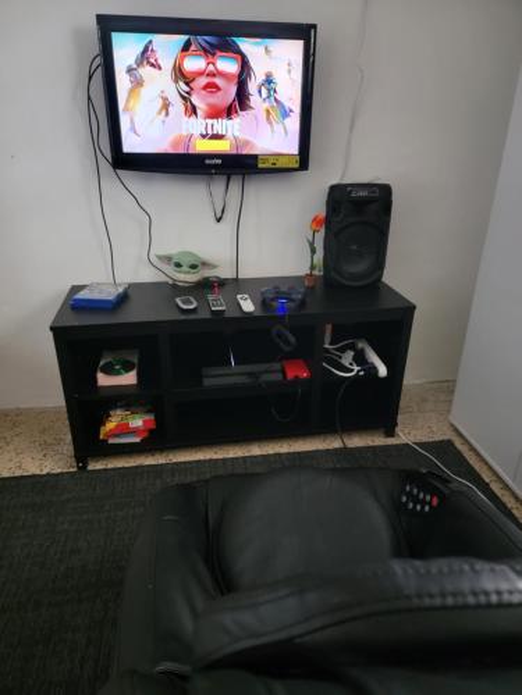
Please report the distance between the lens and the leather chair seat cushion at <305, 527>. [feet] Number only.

4.6

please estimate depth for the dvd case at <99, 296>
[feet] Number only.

6.6

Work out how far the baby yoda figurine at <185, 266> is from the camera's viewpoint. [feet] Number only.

7.1

